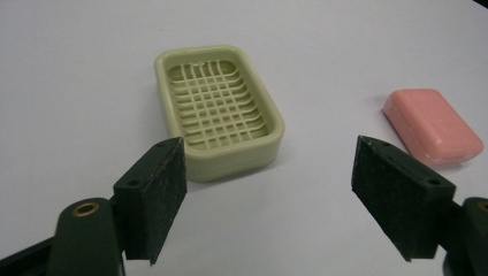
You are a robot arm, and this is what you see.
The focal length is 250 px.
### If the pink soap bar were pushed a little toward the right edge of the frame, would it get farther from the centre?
yes

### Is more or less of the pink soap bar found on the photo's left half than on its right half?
less

